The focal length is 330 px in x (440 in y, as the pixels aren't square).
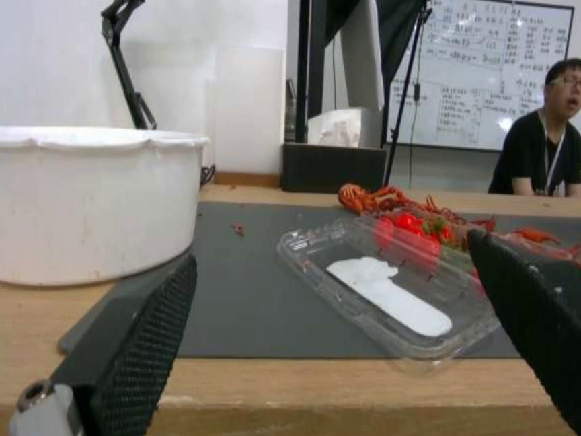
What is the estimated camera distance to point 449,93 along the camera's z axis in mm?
2574

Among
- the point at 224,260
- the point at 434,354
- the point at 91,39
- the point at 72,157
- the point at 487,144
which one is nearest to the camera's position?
the point at 434,354

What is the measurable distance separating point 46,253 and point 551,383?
1.018ft

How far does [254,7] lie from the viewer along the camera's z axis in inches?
29.24

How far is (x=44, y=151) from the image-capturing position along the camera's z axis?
0.760 ft

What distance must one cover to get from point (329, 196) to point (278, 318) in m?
0.471

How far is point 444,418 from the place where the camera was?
0.541 ft

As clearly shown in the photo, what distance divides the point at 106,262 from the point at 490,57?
3034 millimetres

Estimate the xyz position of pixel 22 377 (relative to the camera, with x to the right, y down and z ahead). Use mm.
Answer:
(-144, 65, 179)

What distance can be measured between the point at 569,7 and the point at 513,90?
63.6 cm

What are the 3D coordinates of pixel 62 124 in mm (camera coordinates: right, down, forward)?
(-521, -160, 763)

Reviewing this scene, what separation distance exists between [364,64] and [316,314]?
126.3 cm

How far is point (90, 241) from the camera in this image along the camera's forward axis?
0.263m

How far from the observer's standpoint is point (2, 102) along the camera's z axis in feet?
2.456

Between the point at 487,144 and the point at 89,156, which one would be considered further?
the point at 487,144

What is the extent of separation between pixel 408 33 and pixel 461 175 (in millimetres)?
1875

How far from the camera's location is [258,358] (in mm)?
196

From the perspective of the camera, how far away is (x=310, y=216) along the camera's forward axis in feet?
1.700

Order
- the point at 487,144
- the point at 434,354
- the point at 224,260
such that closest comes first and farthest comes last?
1. the point at 434,354
2. the point at 224,260
3. the point at 487,144

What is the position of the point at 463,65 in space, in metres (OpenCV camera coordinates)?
(1.373, -0.906, 2.547)

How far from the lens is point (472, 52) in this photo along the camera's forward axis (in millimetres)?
2538

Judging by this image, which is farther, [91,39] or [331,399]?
[91,39]

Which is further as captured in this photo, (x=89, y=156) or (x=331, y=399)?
(x=89, y=156)
